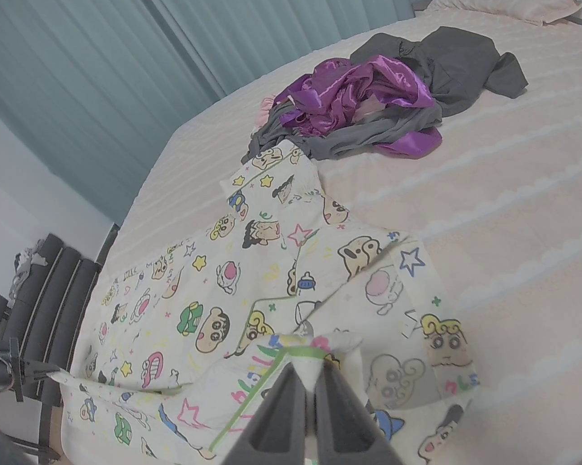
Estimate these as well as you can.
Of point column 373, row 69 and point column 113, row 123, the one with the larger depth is point column 113, row 123.
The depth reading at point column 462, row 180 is 22.3 cm.
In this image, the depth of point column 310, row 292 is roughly 22.0 cm.
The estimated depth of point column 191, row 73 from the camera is 127.2 cm.
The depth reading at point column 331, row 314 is 20.3 cm.
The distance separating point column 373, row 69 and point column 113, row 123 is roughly 196.1 cm.
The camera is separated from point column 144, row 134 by 154.5 cm.
